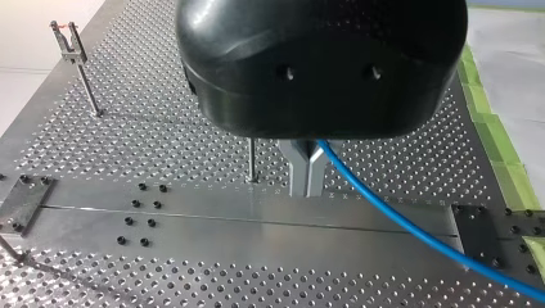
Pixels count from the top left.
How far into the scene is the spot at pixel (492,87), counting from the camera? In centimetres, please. 76.3
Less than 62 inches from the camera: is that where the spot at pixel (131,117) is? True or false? True.
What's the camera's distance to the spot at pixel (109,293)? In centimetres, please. 46.7
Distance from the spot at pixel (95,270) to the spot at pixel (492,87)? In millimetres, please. 755
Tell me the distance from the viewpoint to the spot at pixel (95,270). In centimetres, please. 48.5
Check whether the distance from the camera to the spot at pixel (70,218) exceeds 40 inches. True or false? False.
